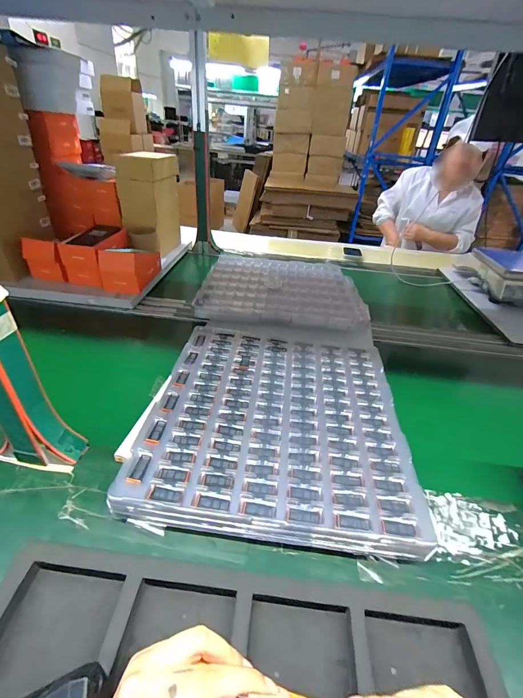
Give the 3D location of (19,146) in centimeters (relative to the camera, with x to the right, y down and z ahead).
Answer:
(-61.6, -51.6, 82.5)

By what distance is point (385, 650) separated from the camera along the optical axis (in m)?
0.33

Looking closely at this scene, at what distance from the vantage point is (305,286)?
0.92 m

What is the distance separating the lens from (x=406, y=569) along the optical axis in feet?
1.30

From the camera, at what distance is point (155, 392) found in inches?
21.90

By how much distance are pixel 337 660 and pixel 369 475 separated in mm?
194

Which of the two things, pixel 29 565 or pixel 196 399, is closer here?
pixel 29 565

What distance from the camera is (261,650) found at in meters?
0.32

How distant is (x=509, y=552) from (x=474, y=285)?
0.94m

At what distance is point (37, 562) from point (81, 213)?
998 mm

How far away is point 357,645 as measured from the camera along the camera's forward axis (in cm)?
31.1

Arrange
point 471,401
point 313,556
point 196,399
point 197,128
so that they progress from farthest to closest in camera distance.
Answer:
1. point 471,401
2. point 197,128
3. point 196,399
4. point 313,556

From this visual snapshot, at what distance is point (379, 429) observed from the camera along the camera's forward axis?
51.2cm

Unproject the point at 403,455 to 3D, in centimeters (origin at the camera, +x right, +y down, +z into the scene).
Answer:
(20.5, 15.3, 46.6)

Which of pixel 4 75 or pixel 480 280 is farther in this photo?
pixel 480 280

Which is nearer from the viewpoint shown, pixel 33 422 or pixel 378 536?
pixel 378 536

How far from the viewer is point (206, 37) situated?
916 millimetres

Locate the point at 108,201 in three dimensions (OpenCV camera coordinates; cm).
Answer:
(-48.7, -46.9, 102.8)

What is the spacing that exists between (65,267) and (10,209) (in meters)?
0.18

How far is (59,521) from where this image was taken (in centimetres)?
40.7

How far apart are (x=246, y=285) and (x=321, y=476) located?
0.58 m

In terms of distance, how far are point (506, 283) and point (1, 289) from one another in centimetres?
117.8

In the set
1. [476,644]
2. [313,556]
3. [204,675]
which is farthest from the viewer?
[313,556]
